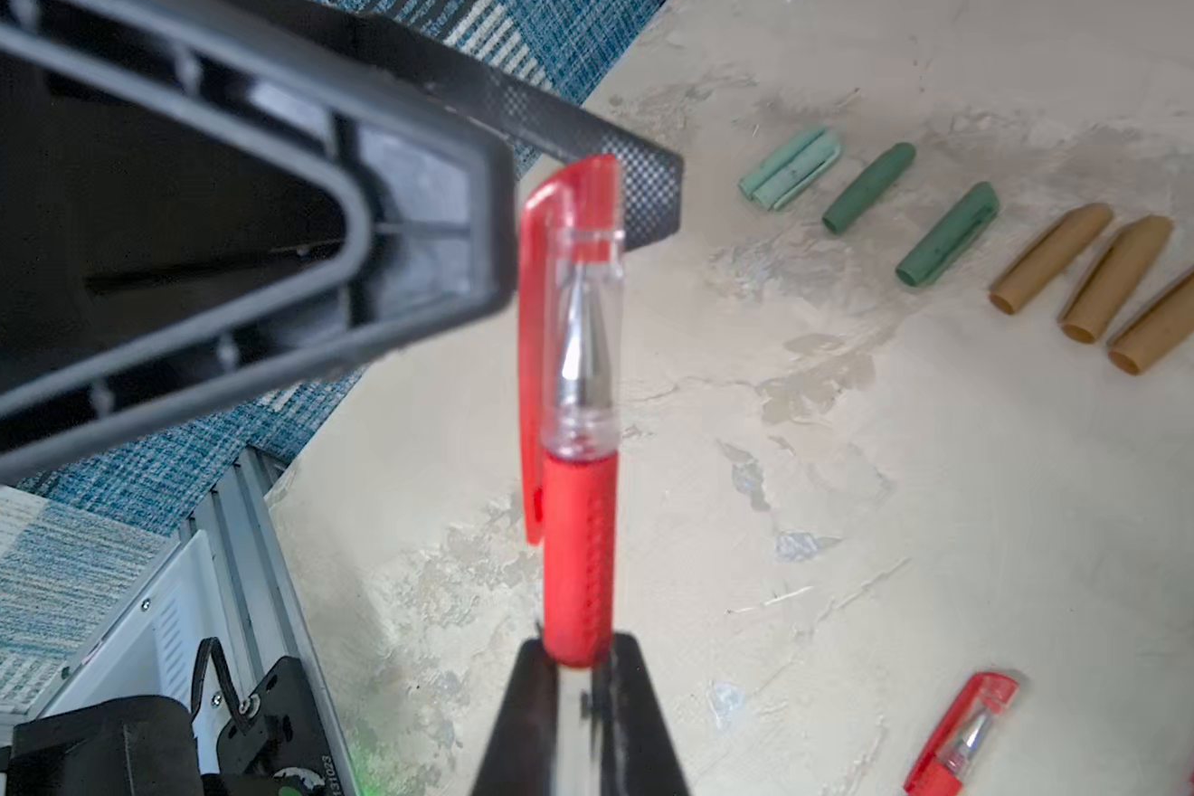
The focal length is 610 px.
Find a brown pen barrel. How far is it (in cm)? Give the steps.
Position in the image: (1138, 243)
Opposite edges: (1071, 337), (1158, 215)
Size in the image = √((1158 - 1071)² + (337 - 215)²) = 150 px
True size ≈ 6.1 cm
Distance from the camera = focal length × true size / size in the image = 610 × 6.1 / 150 = 24.8 cm
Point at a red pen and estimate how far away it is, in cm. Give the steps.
Position in the image: (571, 221)
Opposite edges: (563, 665), (573, 164)
Size in the image = √((573 - 563)² + (665 - 164)²) = 501 px
True size ≈ 6.3 cm
Distance from the camera = focal length × true size / size in the image = 610 × 6.3 / 501 = 7.7 cm
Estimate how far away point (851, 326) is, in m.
0.314
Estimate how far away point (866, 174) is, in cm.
33.9
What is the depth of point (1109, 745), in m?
0.199
